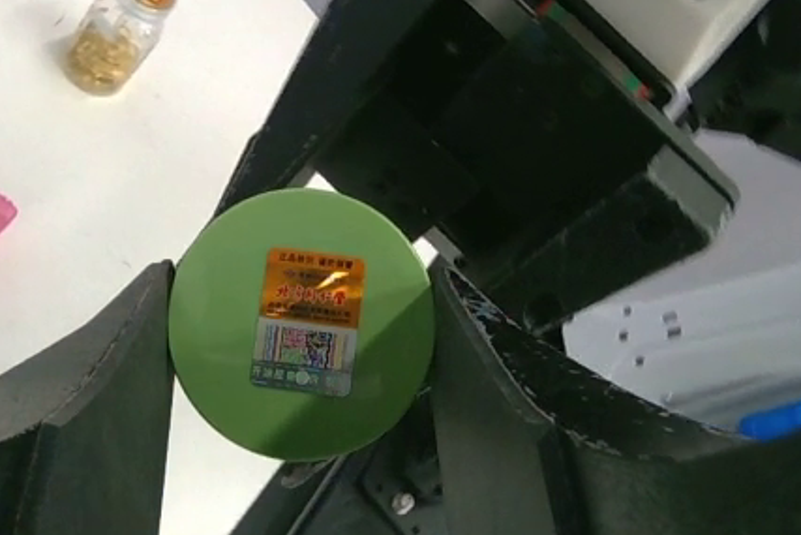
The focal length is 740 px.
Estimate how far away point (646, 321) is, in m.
0.45
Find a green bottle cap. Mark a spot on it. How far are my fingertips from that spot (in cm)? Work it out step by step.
Where the fingertips would meet: at (307, 280), depth ≈ 14.9 cm
Green bottle cap: at (301, 301), depth ≈ 13.4 cm
Forward = object depth - fingertip depth = 13.4 - 14.9 = -1.5 cm
Right of the fingertips ≈ -0.1 cm
Down from the fingertips ≈ 0.2 cm
Straight-line distance = sqrt(forward^2 + right^2 + down^2) = sqrt((-1.5)^2 + (-0.1)^2 + 0.2^2) = 1.5 cm
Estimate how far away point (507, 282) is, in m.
0.17
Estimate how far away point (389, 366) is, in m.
0.13
